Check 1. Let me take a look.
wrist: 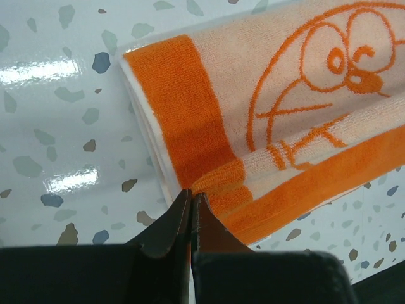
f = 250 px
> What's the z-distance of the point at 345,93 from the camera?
Somewhere near 21.6 cm.
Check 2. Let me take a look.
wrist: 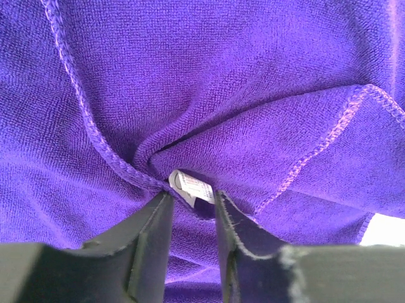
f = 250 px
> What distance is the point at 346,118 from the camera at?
Somewhere near 11.7 cm.
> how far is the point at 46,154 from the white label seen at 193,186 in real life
Somewhere around 7.4 cm.
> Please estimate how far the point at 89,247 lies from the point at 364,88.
Around 13.3 cm, point to point.
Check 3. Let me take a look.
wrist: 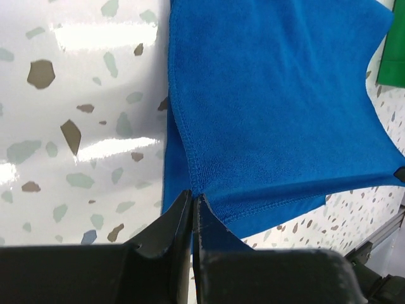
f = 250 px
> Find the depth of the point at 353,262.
Around 58.9 cm.
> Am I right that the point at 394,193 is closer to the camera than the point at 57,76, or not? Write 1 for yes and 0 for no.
0
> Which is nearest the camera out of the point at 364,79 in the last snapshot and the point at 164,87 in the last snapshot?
That would be the point at 164,87 in the last snapshot.
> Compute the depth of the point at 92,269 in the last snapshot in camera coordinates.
I'd say 3.1 cm.
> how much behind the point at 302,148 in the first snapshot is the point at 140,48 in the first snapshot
2.6 cm more distance.
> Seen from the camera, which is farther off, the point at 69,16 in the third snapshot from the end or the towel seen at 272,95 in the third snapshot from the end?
The more distant is the towel seen at 272,95 in the third snapshot from the end.
